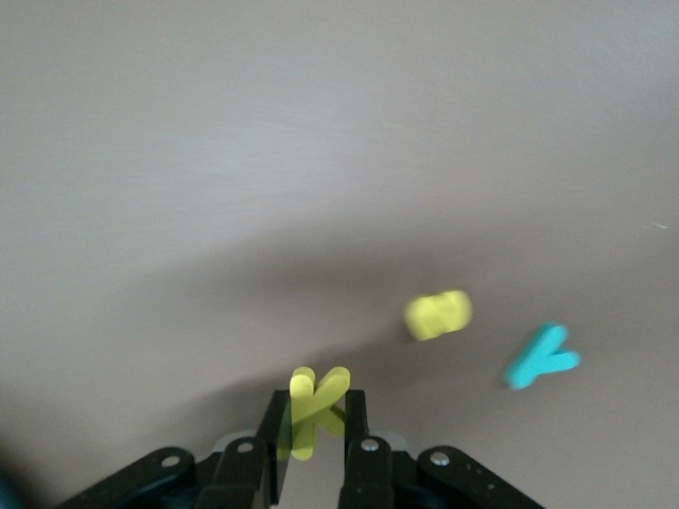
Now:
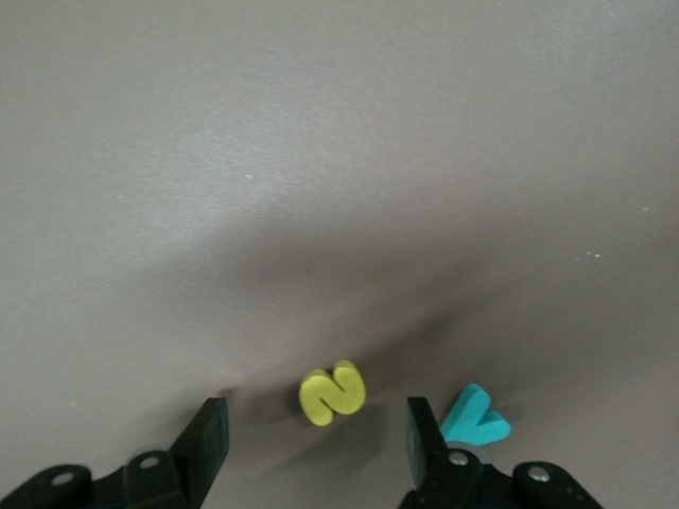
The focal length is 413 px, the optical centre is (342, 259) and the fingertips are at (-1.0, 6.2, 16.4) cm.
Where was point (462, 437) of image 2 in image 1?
[535, 363]
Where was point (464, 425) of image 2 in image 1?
[539, 354]
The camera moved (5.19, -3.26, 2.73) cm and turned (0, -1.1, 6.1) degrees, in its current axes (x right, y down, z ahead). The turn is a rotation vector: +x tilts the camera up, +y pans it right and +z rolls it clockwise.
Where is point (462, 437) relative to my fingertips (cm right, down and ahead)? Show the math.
Same point in image 1: (535, 363)
Lens distortion: small
Without the rotation = (535, 363) rotated by (0, 1.1, -6.1) degrees = (555, 342)
Parallax in y = 342 − 437 = -95 px
Pixels from centre = 342 − 259 = 83 px
Depth = (focal length × move down − pixels from centre × move ahead) / parallax = (413 × (-3.26) − 83 × 2.73) / (-95) = (-1346.38 − 226.59) / (-95) = -1572.97 / (-95) = 16.6 cm
Right of the camera = (x − centre x) × depth / focal length = (462 − 342) × 16.6 / 413 = 4.8 cm
Down from the camera = (y − centre y) × depth / focal length = (437 − 259) × 16.6 / 413 = 7.2 cm
From the fingertips = (right, down, depth) − fingertips = (4.8, 7.2, 16.6) − (-1.0, 6.2, 16.4) = (5.8, 1.0, 0.2) cm
Would the fingertips close on that exact spot? no
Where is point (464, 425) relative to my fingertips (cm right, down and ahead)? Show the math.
Same point in image 1: (539, 354)
Lens distortion: small
Without the rotation = (539, 354) rotated by (0, 1.1, -6.1) degrees = (558, 333)
Parallax in x = 558 − 464 = 94 px
Pixels from centre = 558 − 342 = 216 px
Depth = (focal length × move right − pixels from centre × move ahead) / parallax = (413 × 5.19 − 216 × 2.73) / 94 = (2143.47 − 589.68) / 94 = 1553.79 / 94 = 16.5 cm
Right of the camera = (x − centre x) × depth / focal length = (464 − 342) × 16.5 / 413 = 4.9 cm
Down from the camera = (y − centre y) × depth / focal length = (425 − 259) × 16.5 / 413 = 6.6 cm
From the fingertips = (right, down, depth) − fingertips = (4.9, 6.6, 16.5) − (-1.0, 6.2, 16.4) = (5.9, 0.4, 0.1) cm
Would the fingertips close on that exact spot? no
